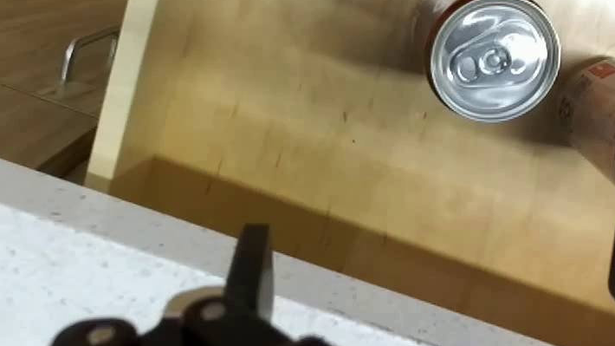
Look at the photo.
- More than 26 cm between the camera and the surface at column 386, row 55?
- yes
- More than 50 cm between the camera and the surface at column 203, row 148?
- no
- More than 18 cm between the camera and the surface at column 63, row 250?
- yes
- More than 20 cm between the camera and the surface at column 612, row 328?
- yes
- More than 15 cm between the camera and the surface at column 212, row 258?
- yes
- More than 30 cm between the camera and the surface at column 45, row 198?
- no
